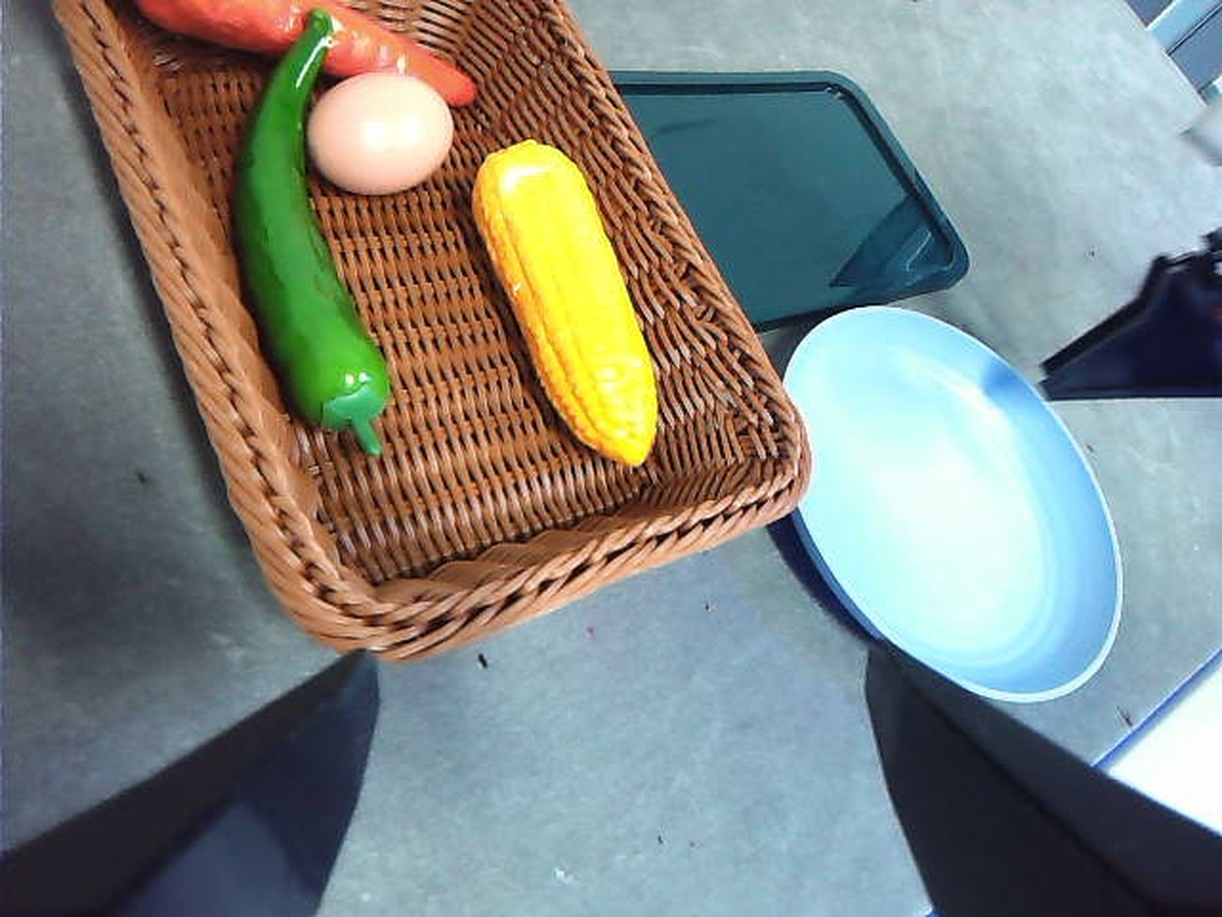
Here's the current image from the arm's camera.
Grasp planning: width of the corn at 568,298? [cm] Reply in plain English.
Width-wise, the corn at 568,298 comes in at 4.2 centimetres.
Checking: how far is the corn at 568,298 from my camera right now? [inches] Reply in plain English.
The z-distance from the camera to the corn at 568,298 is 12.6 inches.
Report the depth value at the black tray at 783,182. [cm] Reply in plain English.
The estimated depth of the black tray at 783,182 from the camera is 50.0 centimetres.
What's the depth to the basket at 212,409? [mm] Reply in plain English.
The basket at 212,409 sits 234 millimetres from the camera.
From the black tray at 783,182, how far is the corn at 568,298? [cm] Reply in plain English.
The estimated distance from the corn at 568,298 to the black tray at 783,182 is 23.4 centimetres.
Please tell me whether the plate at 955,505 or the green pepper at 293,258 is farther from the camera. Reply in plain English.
From the camera's viewpoint, the farther of the plate at 955,505 and the green pepper at 293,258 is the plate.
